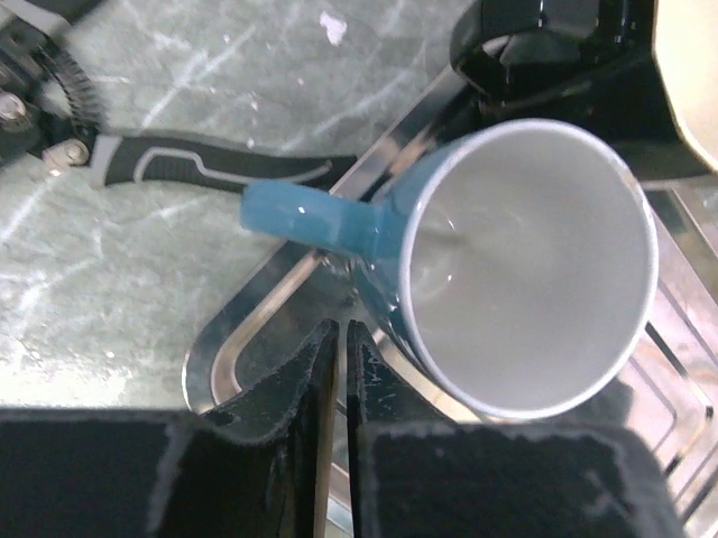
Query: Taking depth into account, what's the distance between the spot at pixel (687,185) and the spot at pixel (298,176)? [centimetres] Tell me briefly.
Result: About 14.0 centimetres apart.
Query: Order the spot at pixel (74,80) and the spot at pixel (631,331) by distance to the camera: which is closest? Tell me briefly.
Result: The closer one is the spot at pixel (631,331).
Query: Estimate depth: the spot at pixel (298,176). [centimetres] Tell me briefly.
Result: Close to 20.2 centimetres.
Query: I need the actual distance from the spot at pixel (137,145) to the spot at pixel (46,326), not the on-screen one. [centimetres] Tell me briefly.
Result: 8.1 centimetres or so.
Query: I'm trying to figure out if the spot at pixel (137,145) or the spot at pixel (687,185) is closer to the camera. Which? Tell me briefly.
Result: Looks like the spot at pixel (687,185).
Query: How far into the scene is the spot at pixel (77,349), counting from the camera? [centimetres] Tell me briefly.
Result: 19.6 centimetres, roughly.
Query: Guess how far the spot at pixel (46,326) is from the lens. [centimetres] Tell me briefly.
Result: 19.1 centimetres, roughly.
